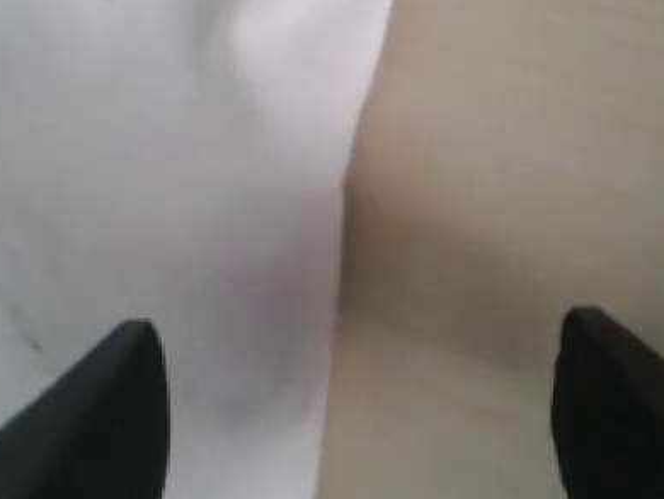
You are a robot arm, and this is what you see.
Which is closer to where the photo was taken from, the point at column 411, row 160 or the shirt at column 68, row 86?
point at column 411, row 160
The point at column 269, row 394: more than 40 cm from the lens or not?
nope
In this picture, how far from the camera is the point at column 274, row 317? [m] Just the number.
0.171
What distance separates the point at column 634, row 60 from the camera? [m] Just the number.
0.118
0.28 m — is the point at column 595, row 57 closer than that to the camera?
yep
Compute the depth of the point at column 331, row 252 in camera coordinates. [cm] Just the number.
16.3
